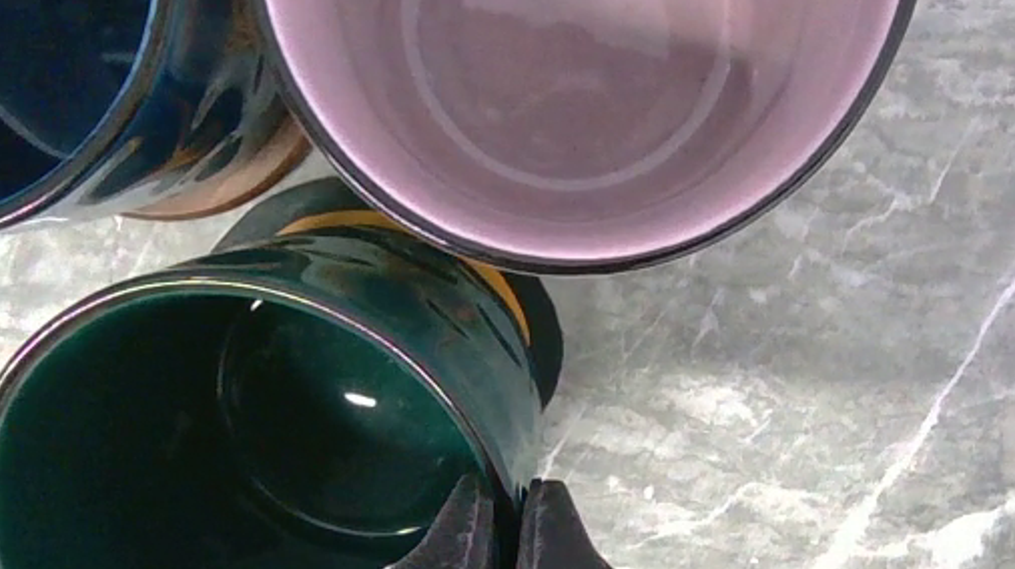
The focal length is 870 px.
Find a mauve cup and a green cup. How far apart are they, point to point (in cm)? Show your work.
Mauve cup: at (582, 77), depth ≈ 19.8 cm
Green cup: at (239, 423), depth ≈ 20.1 cm
Gap in the image plane ≈ 11.2 cm
Depth gap = 20.1 − 19.8 = 0.3 cm
Distance = √(gap in the image plane² + depth gap²) = √(11.2² + 0.3²) = 11.2 cm
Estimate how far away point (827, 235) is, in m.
0.212
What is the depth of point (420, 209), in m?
0.120
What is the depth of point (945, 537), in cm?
23.1
